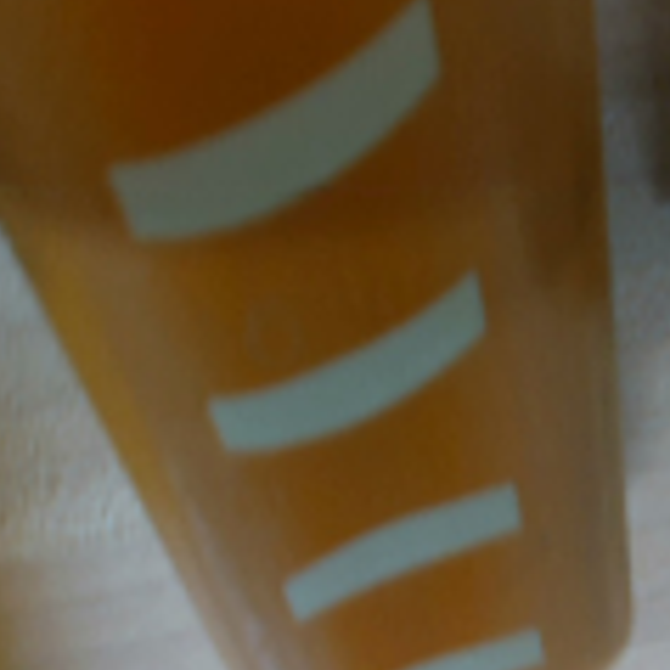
point (47, 346)-to-point (199, 639) depth gap - 25 mm
distance between point (143, 526) and point (14, 554) - 18 mm
Euclidean point (199, 639)–point (2, 565) - 29 mm
